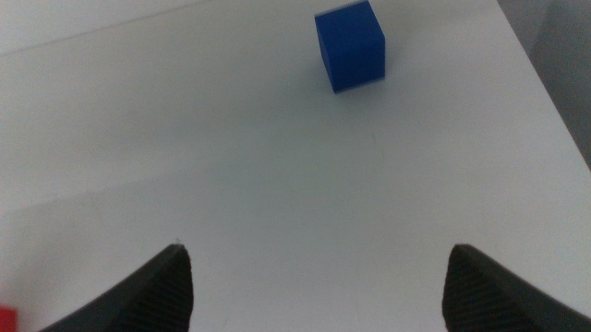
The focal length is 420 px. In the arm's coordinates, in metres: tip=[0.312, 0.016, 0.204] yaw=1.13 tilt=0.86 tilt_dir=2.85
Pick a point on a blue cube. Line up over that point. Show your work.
Blue cube: pixel (351, 45)
Going straight down, the gripper lands: below the picture
Gap right in the picture ≈ 0.014 m
Gap up in the picture ≈ 0.232 m
Picture right, in the arm's axes = (cos(yaw), sin(yaw)) = (cos(1.13), sin(1.13)) = (0.427, 0.904)
Picture up, in the arm's axes = (-sin(yaw), cos(yaw)) = (-0.904, 0.427)
Move = gap right × picture right + gap up × picture up = 0.014 × (0.427, 0.904) + 0.232 × (-0.904, 0.427) = (-0.204, 0.112) m
Goal = tip + move = (0.312, 0.016) + (-0.204, 0.112) = (0.108, 0.128) m
Length of the move = √((-0.204)² + 0.112²) = 0.233 m
Lined up to begin with (within 0.02 m)? 0.233 ≥ 0.02, so no
